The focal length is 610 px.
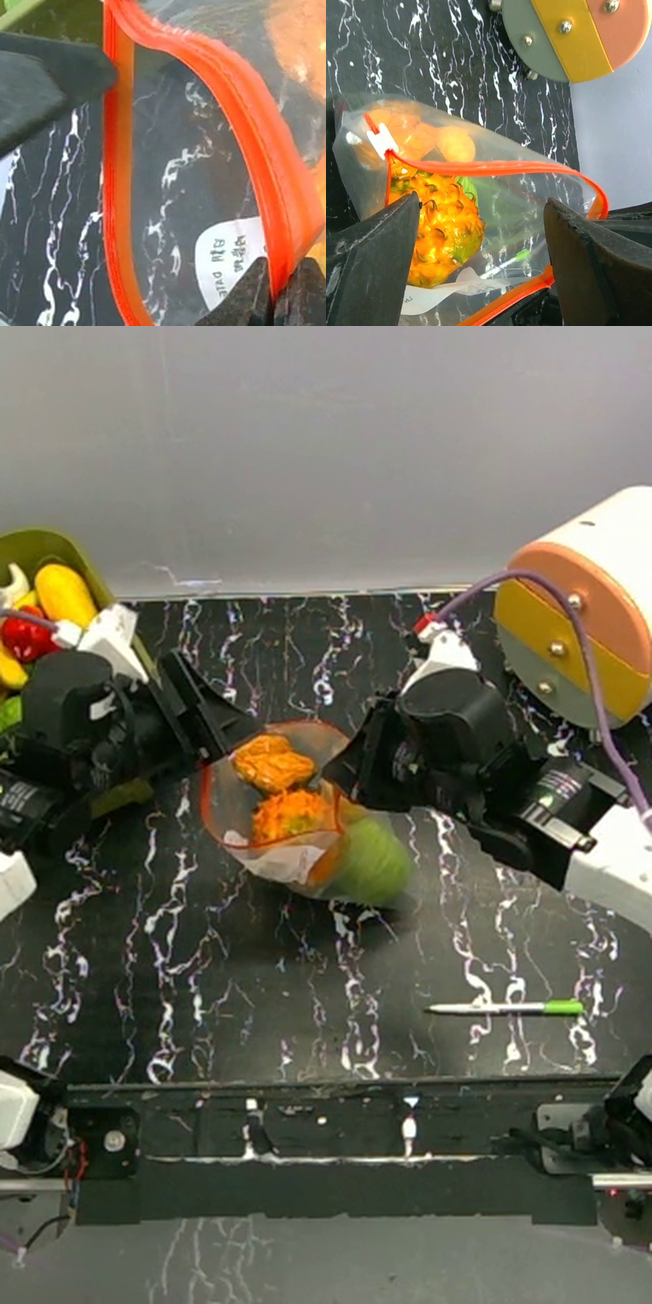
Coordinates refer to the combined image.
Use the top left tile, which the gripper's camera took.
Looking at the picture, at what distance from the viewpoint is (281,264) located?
12.9cm

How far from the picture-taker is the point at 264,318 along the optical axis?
11.6cm

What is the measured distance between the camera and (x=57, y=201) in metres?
0.66

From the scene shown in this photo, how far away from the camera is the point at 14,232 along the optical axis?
0.71 meters

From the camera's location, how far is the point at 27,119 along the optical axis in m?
0.16

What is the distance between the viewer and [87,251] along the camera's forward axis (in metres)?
0.61

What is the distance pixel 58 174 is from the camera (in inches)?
26.13

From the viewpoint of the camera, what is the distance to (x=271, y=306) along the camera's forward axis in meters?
0.12

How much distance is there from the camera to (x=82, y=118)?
64.4cm
